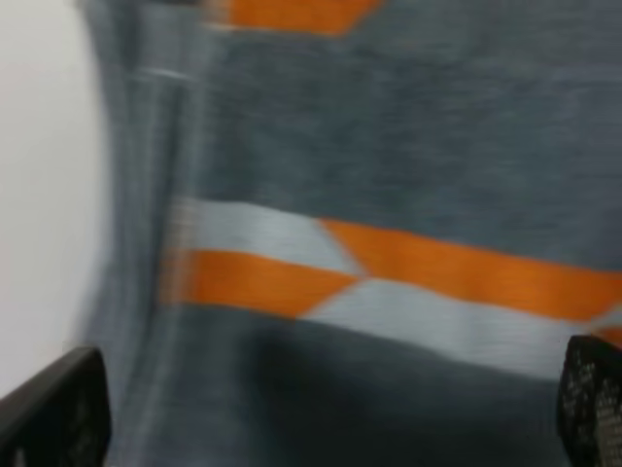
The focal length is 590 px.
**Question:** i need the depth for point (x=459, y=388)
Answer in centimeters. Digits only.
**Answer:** 19.3

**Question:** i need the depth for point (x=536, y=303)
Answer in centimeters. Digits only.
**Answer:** 18.6

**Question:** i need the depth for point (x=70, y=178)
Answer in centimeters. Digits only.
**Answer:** 19.1

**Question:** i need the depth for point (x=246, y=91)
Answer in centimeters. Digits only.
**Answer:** 18.1

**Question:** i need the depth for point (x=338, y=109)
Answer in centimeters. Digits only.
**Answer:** 17.9

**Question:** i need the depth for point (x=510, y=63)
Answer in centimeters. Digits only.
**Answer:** 17.2

